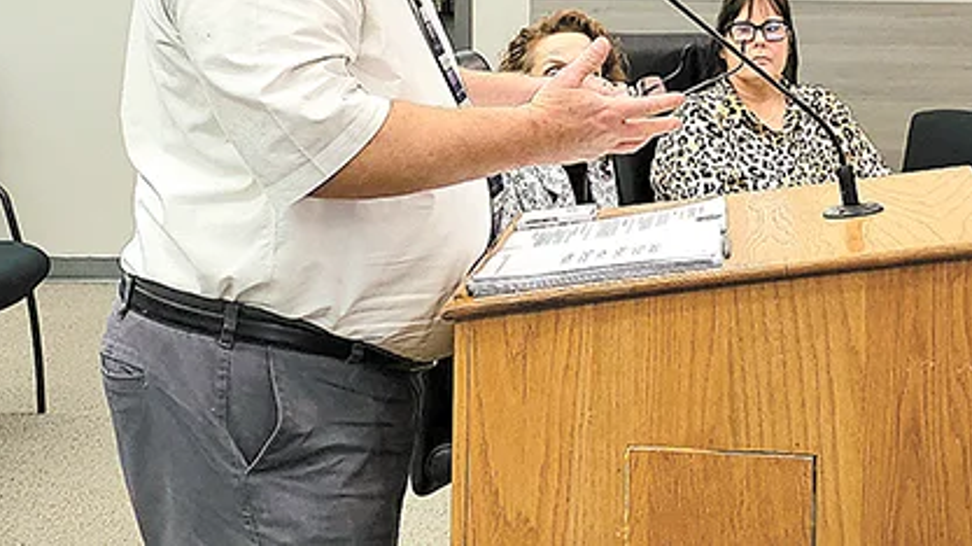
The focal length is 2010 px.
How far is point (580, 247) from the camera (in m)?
1.963
